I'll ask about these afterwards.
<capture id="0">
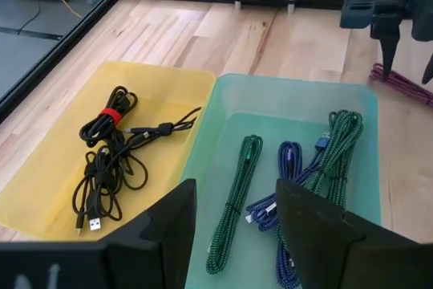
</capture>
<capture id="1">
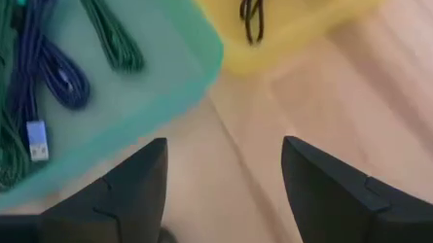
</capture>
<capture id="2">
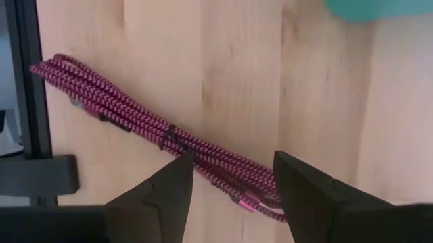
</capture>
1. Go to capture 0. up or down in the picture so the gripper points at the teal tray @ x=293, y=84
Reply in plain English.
For the fingers to point right at the teal tray @ x=293, y=84, the wrist-cam view says move up.
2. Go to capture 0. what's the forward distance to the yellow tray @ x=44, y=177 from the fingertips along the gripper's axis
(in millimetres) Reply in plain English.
Along the gripper's pointing direction, the yellow tray @ x=44, y=177 lies ahead of the fingertips by 199 mm.
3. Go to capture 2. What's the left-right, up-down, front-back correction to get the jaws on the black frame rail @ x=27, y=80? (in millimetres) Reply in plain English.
The arm brings its fingertips to the black frame rail @ x=27, y=80 by translating the gripper 134 mm to the left, 32 mm up and 48 mm forward.
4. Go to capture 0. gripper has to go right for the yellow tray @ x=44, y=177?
No.
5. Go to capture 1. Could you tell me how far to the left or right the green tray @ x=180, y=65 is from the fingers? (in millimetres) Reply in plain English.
With respect to the gripper tips, the lateral displacement of the green tray @ x=180, y=65 is 25 mm to the left.
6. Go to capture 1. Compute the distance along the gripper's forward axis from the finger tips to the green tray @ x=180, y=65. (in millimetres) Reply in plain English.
Measured along the approach axis, the fingertips are short of the green tray @ x=180, y=65 by 157 mm.
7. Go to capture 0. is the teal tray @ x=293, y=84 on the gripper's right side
Yes.
